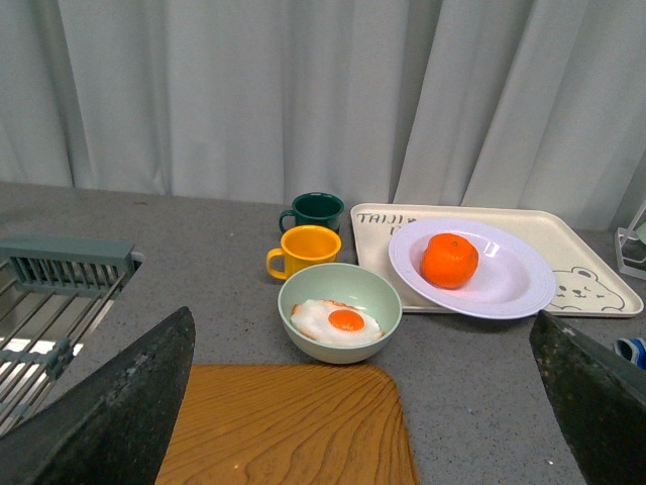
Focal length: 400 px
Relative to the wooden board at (310, 423), is the plate at (512, 285) farther from or closer to the camera?
(A) closer
(B) farther
(B) farther
Based on the photo, is the orange at (449, 260) narrow enough to grip with fingers that open to 55mm?
(A) No
(B) Yes
(A) No
Toward the plate at (512, 285) in the image: is the wooden board at (310, 423) moved up or down?
(A) down
(B) up
(B) up
The location of the wooden board at (310, 423): how do I move the dish rack at (62, 283) there, using the camera's left/right, up/down and forward/back?
(A) left by 393mm, up by 104mm, back by 258mm
(B) right by 393mm, down by 104mm, back by 258mm
(C) right by 393mm, up by 104mm, back by 258mm
(D) left by 393mm, down by 104mm, back by 258mm
(B) right by 393mm, down by 104mm, back by 258mm
